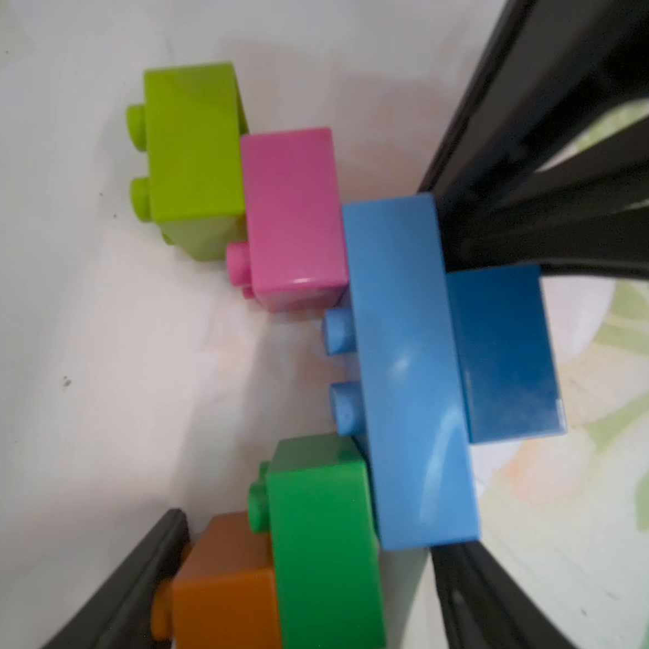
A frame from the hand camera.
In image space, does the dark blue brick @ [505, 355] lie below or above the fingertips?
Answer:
Above
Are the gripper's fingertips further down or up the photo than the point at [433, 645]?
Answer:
Up
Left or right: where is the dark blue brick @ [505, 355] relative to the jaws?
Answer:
Right
